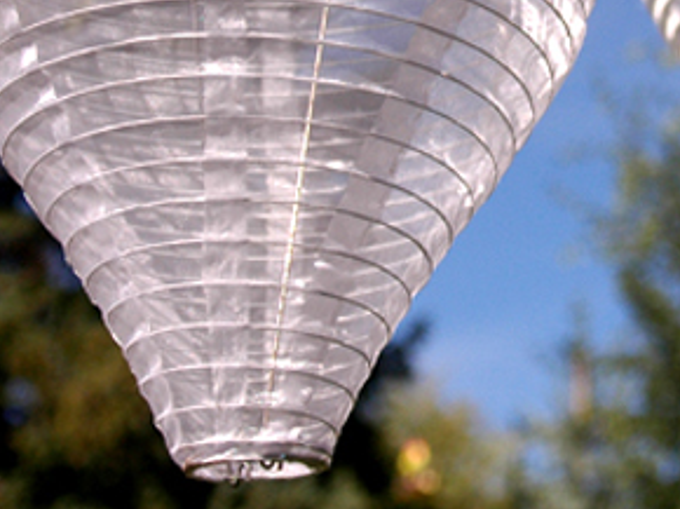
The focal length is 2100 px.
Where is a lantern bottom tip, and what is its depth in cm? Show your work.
Position in the image: (256, 465)
Endpoints: (184, 467), (329, 460)
Size in pixels = sqrt((329 - 184)^2 + (467 - 460)^2) = 145 px
True size ≈ 5.5 cm
Depth = focal length * true size / size in pixels = 2100 * 5.5 / 145 = 79.7 cm
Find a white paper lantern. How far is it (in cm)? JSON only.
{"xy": [256, 8], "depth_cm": 75.7}
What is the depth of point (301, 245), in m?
0.781
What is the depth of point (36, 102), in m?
0.807
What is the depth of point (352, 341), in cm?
81.0
